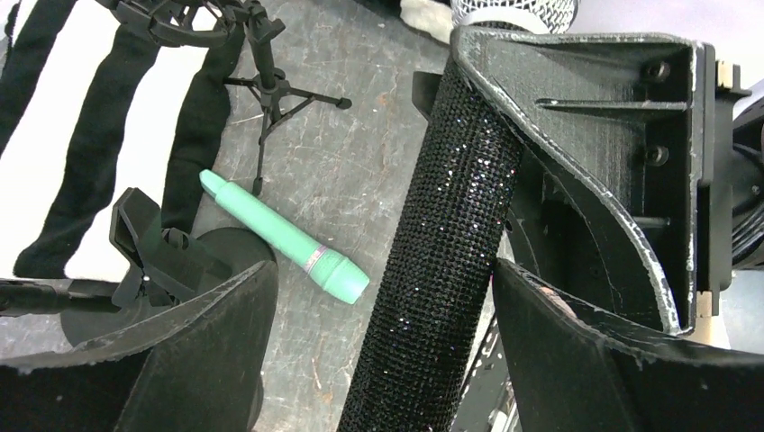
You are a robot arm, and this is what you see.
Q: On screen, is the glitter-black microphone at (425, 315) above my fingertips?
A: no
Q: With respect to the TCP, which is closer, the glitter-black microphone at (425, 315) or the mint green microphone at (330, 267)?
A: glitter-black microphone
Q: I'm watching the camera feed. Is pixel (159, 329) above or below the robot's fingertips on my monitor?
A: below
